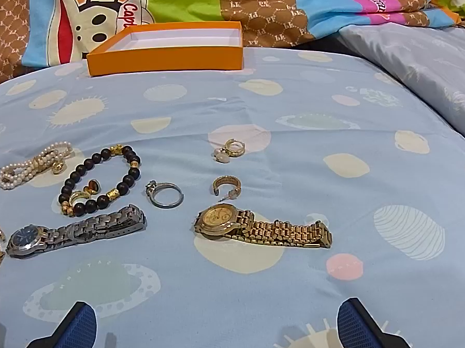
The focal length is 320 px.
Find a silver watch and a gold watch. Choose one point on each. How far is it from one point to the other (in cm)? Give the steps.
Silver watch: at (27, 241), depth ≈ 16.9 cm
Gold watch: at (220, 220), depth ≈ 17.4 cm
Difference across the image ≈ 11.7 cm
Depth difference = 17.4 - 16.9 = 0.5 cm
Distance = √(difference across the image² + depth difference²) = √(11.7² + 0.5²) = 11.7 cm
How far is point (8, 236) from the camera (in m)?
0.182
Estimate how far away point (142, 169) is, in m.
0.221
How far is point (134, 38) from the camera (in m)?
0.513
